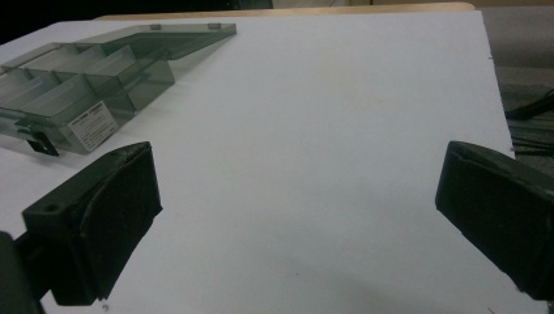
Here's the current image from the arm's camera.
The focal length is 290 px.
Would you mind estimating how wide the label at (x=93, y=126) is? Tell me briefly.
Just about 1.3 inches.
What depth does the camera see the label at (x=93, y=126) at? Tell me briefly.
The depth is 9.4 inches.
